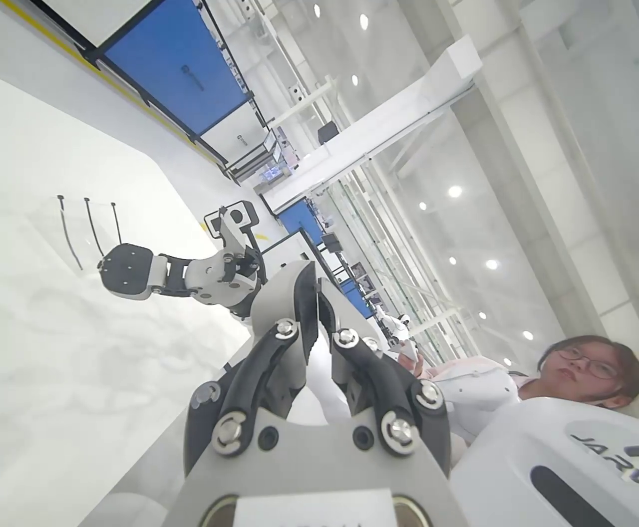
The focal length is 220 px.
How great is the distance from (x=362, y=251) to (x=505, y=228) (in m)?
2.314

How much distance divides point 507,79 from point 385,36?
1.597 m

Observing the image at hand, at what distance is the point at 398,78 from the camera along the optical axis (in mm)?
3047

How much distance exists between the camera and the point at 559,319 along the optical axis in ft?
10.425

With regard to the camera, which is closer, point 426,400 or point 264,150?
point 426,400

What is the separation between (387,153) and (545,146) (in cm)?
207.7

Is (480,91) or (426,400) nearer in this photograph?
(426,400)

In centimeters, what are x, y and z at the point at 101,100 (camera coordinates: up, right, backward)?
(91.4, -115.3, -121.7)

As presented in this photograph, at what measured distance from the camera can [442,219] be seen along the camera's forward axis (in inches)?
151.66

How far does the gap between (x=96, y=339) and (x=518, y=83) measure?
3830mm

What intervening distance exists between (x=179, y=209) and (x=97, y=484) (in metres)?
0.514

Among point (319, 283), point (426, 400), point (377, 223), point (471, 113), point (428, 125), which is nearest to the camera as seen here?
point (426, 400)

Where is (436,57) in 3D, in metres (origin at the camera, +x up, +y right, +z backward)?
(2.562, 1.502, -2.709)

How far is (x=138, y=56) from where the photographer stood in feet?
4.472

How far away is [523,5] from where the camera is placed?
7.117 feet

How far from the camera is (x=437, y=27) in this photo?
254.8 centimetres

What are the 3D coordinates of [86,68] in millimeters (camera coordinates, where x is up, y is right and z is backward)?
(1109, -1257, -1239)

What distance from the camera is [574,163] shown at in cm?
238.1

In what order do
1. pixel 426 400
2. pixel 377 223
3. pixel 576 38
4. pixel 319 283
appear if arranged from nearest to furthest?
1. pixel 426 400
2. pixel 319 283
3. pixel 576 38
4. pixel 377 223

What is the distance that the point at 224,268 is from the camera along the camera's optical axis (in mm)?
225

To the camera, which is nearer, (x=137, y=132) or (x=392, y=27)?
(x=137, y=132)

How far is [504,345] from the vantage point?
3955 mm

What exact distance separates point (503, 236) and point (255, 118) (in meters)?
3.602
